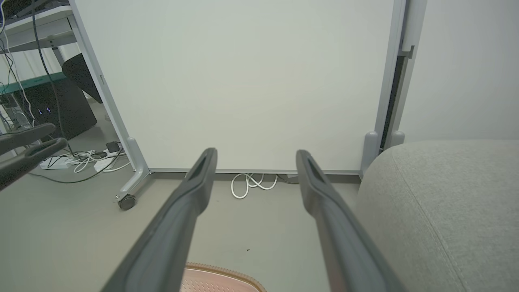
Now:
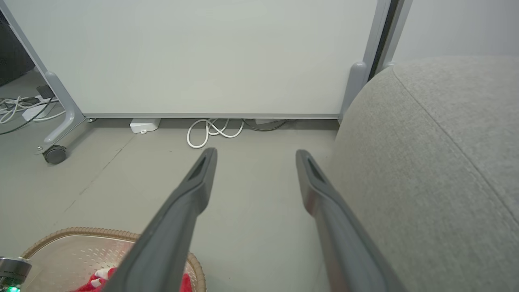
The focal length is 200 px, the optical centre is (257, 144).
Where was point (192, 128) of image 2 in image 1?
[234, 180]
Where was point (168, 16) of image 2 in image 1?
[227, 103]
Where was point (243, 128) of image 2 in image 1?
[277, 181]
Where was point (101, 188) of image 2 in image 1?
hidden
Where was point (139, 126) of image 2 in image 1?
hidden
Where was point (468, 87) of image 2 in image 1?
[434, 172]
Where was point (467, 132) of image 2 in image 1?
[428, 202]
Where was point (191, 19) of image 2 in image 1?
[243, 105]
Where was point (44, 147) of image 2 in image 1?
[120, 196]
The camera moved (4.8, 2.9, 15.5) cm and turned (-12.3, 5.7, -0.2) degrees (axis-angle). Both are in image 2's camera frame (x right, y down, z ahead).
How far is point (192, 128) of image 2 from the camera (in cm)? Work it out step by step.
Match in image 1: (234, 180)
Lens distortion: small
With the camera's turn undone = (234, 180) rotated by (12.3, -5.7, 0.2) degrees = (214, 137)
Shift in x = 214 - 192 = 22 px
Pixels from centre = 214 - 257 = -43 px
Depth = (focal length * move right - pixels from centre * move ahead) / shift = (200 * 4.8 - (-43) * 15.5) / 22 = (960 - (-666.5)) / 22 = 1626.5 / 22 = 73.9 cm
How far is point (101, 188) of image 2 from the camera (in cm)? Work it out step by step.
Match in image 1: hidden, so can't triangulate
Depth by eye ~ 55.7 cm
